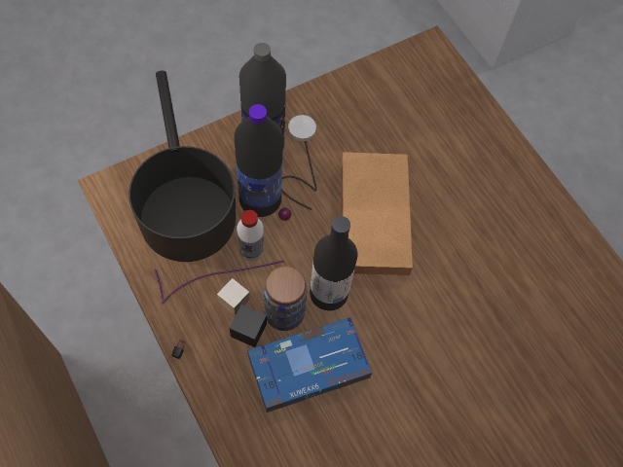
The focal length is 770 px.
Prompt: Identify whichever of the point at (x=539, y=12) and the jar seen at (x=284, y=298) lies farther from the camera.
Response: As for the point at (x=539, y=12) and the jar seen at (x=284, y=298), the farther away is the point at (x=539, y=12).

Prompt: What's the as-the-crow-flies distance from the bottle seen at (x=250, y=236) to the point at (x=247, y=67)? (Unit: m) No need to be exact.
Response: Measured point to point, the bottle seen at (x=250, y=236) and the point at (x=247, y=67) are 0.3 metres apart.

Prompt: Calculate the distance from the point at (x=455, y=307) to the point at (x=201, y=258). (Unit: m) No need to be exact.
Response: The distance of the point at (x=455, y=307) from the point at (x=201, y=258) is about 0.5 metres.

